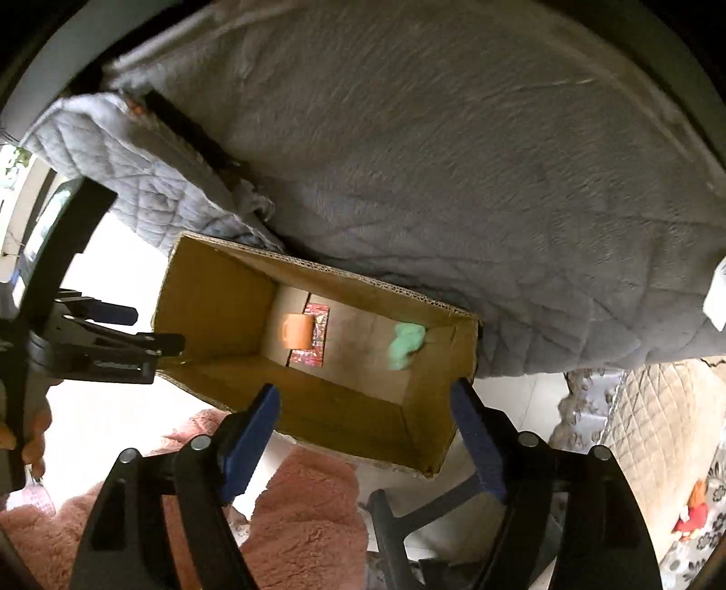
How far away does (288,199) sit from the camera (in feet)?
0.533

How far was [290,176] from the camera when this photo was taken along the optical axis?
129 mm

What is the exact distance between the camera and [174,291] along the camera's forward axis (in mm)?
313

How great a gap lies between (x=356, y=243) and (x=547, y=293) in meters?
0.148

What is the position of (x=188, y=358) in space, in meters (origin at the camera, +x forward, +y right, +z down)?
(0.360, -0.271, 0.067)

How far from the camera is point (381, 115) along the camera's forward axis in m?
0.070

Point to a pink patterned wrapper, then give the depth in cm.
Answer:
[318, 352], 58.4 cm

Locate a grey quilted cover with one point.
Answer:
(454, 159)

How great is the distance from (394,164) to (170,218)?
0.969 ft

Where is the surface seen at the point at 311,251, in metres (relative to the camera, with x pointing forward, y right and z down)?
(0.286, -0.057, -0.067)

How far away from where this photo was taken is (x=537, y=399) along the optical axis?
0.629 m

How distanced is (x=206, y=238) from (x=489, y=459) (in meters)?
0.353

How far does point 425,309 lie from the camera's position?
317 mm

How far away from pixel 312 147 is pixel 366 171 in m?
0.026

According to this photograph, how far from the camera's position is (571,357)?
0.187m

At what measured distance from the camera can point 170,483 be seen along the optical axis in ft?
0.184

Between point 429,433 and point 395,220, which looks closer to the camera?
point 395,220

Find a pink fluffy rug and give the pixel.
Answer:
[304,522]

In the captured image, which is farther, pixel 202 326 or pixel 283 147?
pixel 202 326

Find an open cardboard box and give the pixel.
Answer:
(218, 309)

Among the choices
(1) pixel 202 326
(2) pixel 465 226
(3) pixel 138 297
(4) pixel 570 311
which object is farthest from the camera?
(3) pixel 138 297
